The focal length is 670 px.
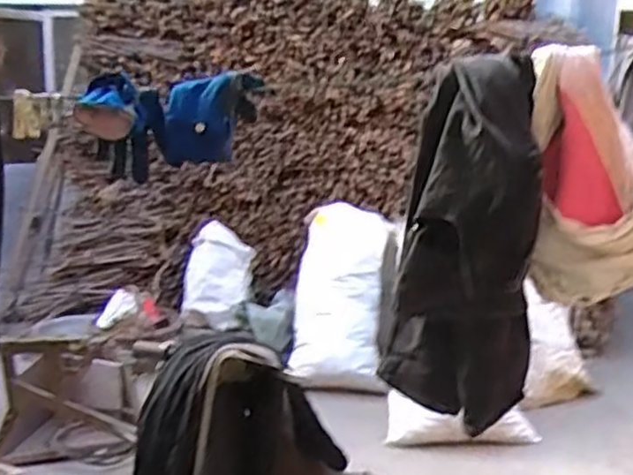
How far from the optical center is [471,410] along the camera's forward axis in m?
1.09

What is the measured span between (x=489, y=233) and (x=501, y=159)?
0.309 feet

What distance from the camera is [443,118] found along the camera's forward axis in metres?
0.90

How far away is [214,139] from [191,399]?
406 mm

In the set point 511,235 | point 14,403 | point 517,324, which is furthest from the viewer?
point 14,403

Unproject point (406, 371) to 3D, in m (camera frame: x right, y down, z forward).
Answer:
(0.156, 0.232, 1.163)

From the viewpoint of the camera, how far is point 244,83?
3.304 ft

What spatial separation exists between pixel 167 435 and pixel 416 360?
424 mm

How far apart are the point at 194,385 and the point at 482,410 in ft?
1.51

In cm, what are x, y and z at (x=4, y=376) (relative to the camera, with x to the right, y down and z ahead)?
(-87.3, 39.0, 188.9)

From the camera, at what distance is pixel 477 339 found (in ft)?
3.44

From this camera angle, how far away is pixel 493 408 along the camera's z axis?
1084 millimetres

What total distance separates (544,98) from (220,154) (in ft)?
1.51

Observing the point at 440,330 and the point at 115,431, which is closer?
the point at 440,330

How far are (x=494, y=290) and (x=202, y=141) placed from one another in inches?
17.94

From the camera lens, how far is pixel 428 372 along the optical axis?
1124 millimetres

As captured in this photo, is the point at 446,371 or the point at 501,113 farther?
the point at 446,371

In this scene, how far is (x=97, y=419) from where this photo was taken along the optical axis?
1950mm

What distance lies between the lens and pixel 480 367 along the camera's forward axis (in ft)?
3.52

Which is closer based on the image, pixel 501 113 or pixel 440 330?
pixel 501 113

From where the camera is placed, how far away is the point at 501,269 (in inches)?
33.55

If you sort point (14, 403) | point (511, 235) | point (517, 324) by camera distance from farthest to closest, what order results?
point (14, 403) > point (517, 324) > point (511, 235)

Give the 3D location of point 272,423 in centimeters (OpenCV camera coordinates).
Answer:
(-6.5, 27.3, 98.9)
